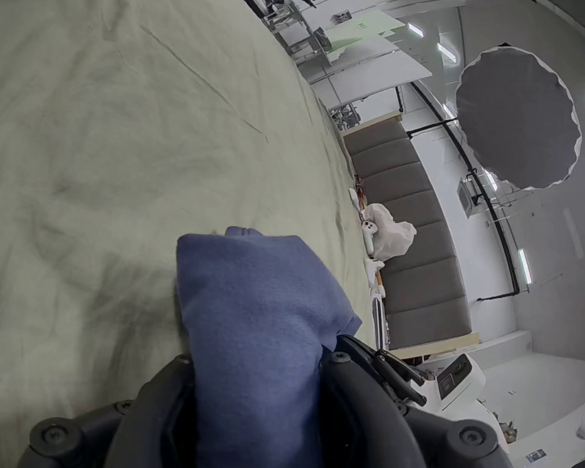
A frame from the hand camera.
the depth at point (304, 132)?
47.3cm
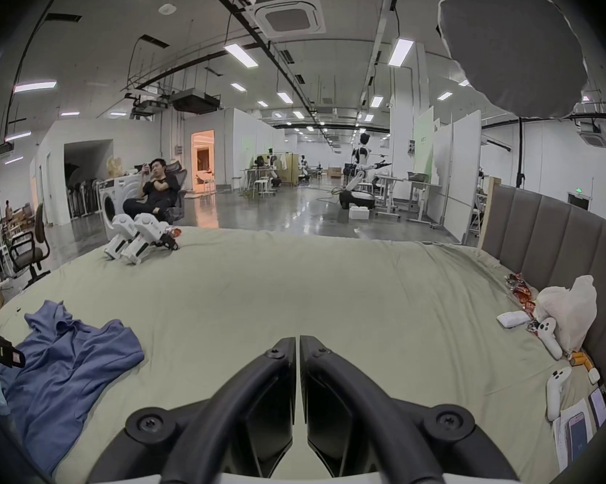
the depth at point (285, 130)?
635.5cm
